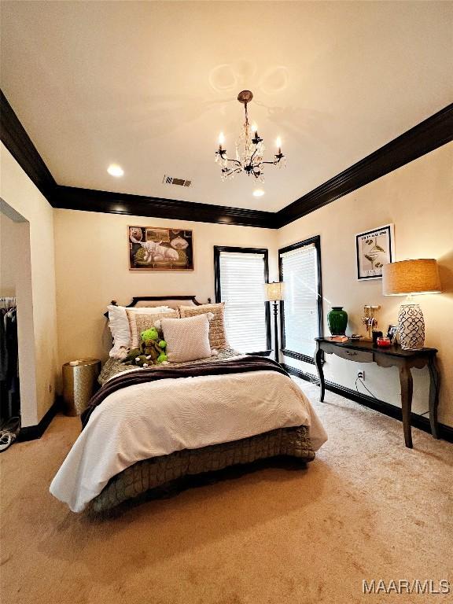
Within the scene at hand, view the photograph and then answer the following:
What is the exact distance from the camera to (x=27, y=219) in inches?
102

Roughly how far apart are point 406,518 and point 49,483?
7.84 feet

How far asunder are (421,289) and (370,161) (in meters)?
1.61

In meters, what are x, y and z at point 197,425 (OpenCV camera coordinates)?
(-0.19, 0.80, 1.76)

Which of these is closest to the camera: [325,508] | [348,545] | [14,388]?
[348,545]

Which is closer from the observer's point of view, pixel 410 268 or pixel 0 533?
pixel 0 533

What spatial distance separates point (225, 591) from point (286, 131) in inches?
125

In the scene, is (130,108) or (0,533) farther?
(130,108)

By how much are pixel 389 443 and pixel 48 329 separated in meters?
3.69

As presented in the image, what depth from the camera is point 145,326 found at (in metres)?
3.27

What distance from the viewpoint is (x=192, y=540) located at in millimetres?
1464

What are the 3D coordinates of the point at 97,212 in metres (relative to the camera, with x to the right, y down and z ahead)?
(-1.78, -1.24, 3.79)

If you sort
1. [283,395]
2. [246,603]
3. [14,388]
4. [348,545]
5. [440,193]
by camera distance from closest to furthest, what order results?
[246,603], [348,545], [283,395], [440,193], [14,388]

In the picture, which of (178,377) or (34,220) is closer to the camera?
(178,377)

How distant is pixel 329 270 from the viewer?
376 cm

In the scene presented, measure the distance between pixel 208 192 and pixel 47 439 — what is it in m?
3.46

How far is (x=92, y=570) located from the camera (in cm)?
132

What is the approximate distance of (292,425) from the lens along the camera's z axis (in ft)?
6.55

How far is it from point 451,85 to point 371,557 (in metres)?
3.07

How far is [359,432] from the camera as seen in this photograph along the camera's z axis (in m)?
2.60

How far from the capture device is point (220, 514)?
1.64 meters

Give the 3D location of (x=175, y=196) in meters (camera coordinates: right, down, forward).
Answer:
(-0.74, -1.54, 3.98)

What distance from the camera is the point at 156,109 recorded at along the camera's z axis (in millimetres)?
2172
